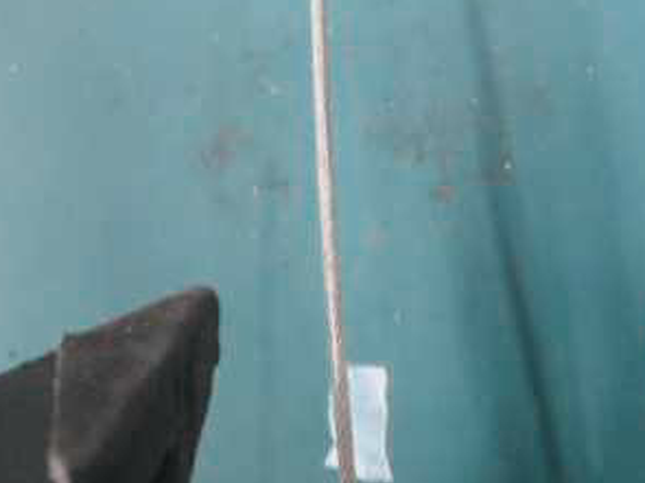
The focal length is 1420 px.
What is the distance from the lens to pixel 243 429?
22.1 cm

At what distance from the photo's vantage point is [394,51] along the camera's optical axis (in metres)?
0.229

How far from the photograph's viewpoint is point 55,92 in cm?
22.8

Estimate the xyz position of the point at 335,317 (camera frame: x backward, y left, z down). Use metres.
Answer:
(-0.223, -0.002, 0.012)

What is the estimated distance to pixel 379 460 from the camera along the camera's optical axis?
221 millimetres

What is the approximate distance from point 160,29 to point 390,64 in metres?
0.037

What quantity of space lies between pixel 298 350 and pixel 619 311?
0.051m

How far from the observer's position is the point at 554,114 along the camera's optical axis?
0.748ft

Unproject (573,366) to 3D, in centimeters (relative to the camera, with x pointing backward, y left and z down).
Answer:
(-22.3, -3.9, 2.0)

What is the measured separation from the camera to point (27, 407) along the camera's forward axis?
9.9 centimetres

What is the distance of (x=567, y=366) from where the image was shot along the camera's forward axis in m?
0.223

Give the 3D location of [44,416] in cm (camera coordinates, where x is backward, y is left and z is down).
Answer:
(-9.8, 1.9, 1.2)

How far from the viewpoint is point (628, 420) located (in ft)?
0.728

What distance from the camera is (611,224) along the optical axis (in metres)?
0.226

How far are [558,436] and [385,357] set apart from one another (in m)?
0.030

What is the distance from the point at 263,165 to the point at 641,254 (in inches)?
2.43

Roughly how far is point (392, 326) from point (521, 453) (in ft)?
0.092
